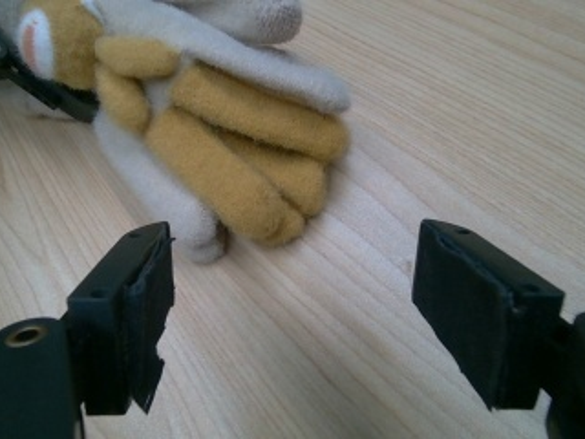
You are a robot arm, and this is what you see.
The image puts point (156, 114) at a depth of 13.9 centimeters.
The depth of point (567, 176) is 15.8 centimeters.
The camera sees point (554, 385) at a depth of 6.8 centimeters.
Relative to the camera, point (507, 379) sits at a depth of 7.1 centimeters.
